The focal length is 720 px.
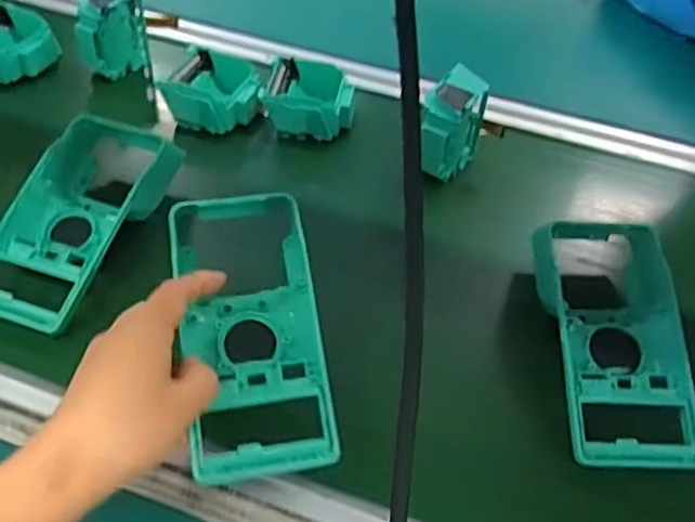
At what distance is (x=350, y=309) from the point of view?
1.642ft

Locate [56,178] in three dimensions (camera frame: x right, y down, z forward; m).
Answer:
(-0.224, -0.064, 0.553)

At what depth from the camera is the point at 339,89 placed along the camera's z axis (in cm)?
65.7

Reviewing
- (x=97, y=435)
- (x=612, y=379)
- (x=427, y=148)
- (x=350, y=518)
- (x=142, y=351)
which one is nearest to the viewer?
(x=97, y=435)

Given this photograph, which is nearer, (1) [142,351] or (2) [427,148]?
(1) [142,351]

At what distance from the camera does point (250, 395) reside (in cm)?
40.7

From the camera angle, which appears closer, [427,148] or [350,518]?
[350,518]

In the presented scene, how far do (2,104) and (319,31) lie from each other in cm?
35.7

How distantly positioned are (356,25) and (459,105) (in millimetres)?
322

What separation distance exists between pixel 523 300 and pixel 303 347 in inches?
7.33

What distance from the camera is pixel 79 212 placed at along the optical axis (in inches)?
21.15

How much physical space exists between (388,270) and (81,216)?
0.23m

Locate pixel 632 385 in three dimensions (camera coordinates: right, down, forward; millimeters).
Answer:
(185, 81, 465)

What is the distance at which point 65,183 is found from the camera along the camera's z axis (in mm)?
564

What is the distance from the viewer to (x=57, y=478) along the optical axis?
0.31 meters

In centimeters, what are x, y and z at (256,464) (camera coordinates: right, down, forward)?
(-5.0, 11.0, 39.0)

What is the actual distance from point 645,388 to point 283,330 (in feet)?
0.78

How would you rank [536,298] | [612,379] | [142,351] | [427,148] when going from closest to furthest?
[142,351], [612,379], [536,298], [427,148]

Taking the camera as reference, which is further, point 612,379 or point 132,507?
point 612,379

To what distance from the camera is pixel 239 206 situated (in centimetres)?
46.7

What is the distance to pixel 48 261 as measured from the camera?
0.51 m

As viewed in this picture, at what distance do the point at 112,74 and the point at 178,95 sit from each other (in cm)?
11.6

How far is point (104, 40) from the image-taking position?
670mm
